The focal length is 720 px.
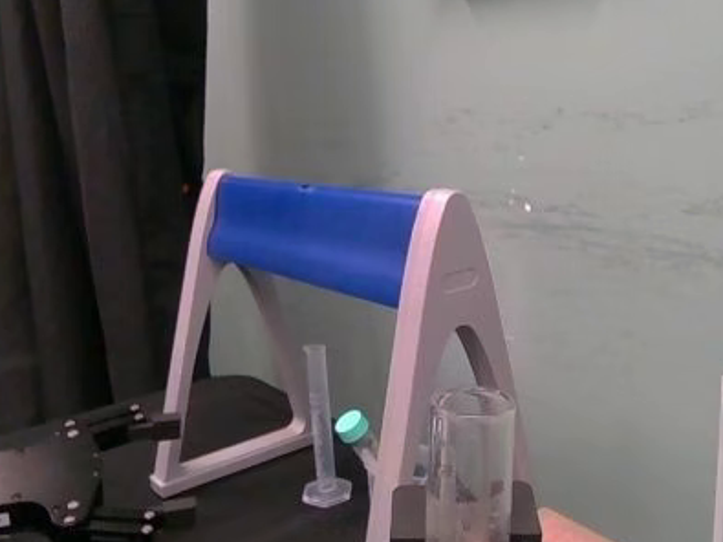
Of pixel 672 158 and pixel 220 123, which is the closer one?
pixel 672 158

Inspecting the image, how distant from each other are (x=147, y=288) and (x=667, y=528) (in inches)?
27.57

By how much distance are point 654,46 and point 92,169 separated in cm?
68.9

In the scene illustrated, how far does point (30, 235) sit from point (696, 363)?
88.7 cm

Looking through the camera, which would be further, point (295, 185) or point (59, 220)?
point (59, 220)

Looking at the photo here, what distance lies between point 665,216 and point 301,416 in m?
0.413

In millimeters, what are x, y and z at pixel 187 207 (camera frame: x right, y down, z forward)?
(-244, -90, 1039)

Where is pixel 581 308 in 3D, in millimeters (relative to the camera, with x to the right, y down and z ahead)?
(250, 43, 806)

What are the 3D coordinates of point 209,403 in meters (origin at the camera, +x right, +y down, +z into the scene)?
(-0.170, 0.149, 0.833)

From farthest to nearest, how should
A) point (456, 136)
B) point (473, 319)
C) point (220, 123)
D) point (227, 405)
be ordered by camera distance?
point (220, 123)
point (456, 136)
point (227, 405)
point (473, 319)

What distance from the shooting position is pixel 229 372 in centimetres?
162.1

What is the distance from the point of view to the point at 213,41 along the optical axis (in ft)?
4.612

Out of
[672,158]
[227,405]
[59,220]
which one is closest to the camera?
[672,158]

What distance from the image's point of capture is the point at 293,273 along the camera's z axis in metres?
0.521

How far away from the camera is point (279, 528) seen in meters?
0.577

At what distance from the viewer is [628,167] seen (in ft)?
2.366

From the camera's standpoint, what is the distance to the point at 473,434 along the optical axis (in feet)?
0.473

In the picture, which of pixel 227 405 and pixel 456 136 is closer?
pixel 227 405

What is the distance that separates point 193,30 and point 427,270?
36.19 inches

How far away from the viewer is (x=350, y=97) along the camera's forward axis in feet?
3.564

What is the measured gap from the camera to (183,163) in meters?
1.197

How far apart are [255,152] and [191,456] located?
751 mm

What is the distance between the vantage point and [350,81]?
42.47 inches
